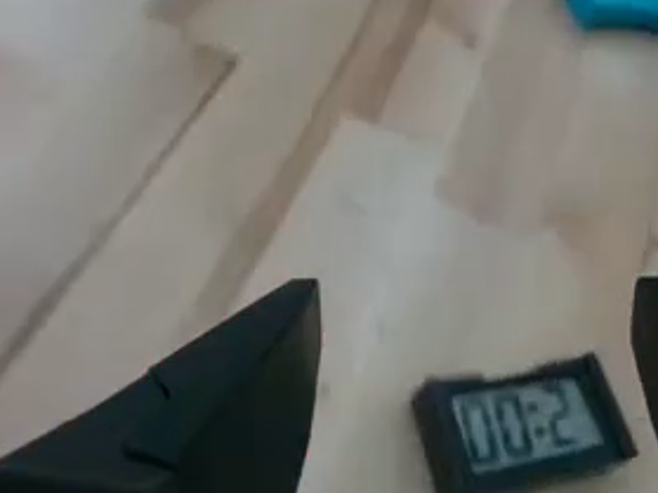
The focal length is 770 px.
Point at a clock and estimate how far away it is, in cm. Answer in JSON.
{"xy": [524, 432], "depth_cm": 22.5}
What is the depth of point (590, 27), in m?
0.384
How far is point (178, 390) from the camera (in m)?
0.070
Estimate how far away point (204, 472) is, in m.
0.062
